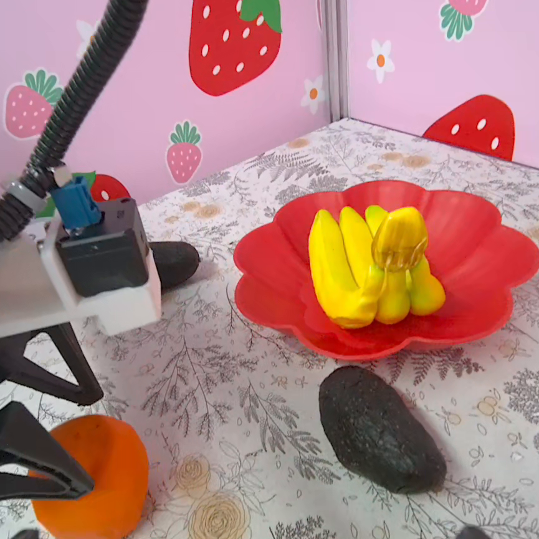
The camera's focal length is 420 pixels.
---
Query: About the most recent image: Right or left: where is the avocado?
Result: Right.
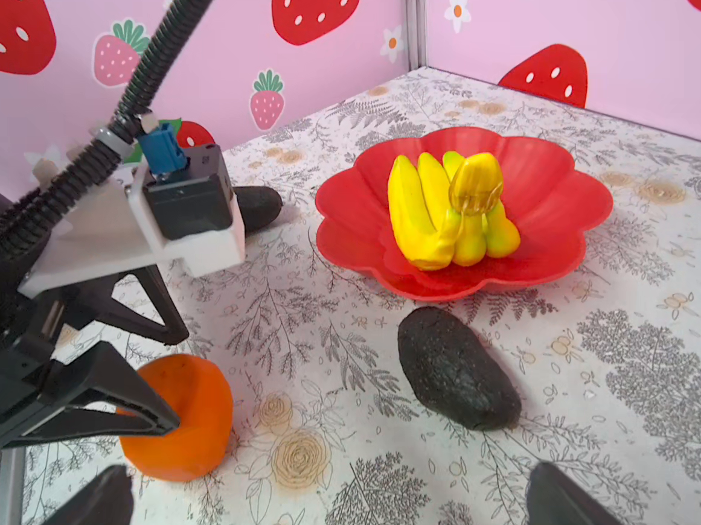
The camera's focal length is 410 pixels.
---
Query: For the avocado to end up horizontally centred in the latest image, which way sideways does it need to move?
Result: Left.
